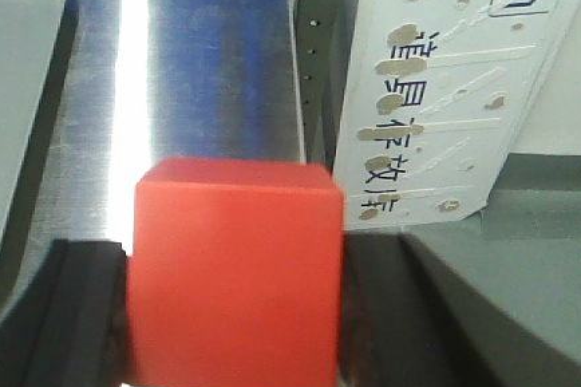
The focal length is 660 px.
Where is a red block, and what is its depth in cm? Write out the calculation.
Position in the image: (236, 264)
Edges: (129, 272), (339, 282)
Apparent span = sqrt((339 - 129)^2 + (282 - 272)^2) = 210 px
Real span ≈ 3.3 cm
Depth = focal length * real span / apparent span = 660 * 3.3 / 210 = 10.4 cm
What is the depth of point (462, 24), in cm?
90.1
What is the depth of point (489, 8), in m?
0.888
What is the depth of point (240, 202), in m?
0.101
